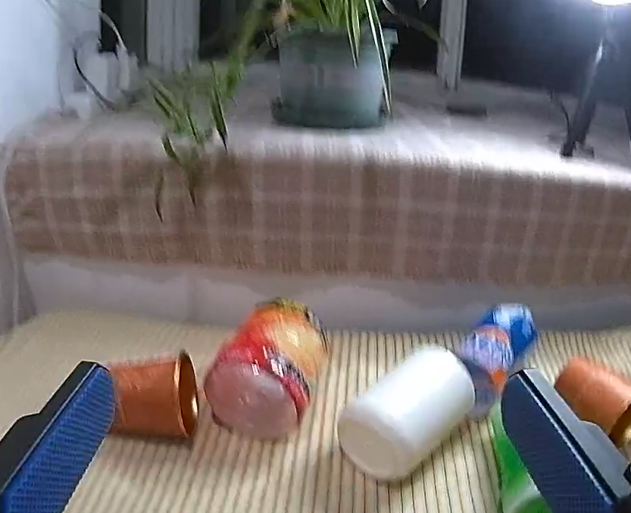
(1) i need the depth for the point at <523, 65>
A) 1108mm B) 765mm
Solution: A
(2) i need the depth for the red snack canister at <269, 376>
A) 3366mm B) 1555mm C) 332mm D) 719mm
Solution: C
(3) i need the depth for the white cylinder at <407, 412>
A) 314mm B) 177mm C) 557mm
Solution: A
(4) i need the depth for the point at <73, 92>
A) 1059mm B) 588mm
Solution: B
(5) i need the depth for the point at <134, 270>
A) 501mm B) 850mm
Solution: A
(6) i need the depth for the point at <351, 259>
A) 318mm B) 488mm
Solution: B
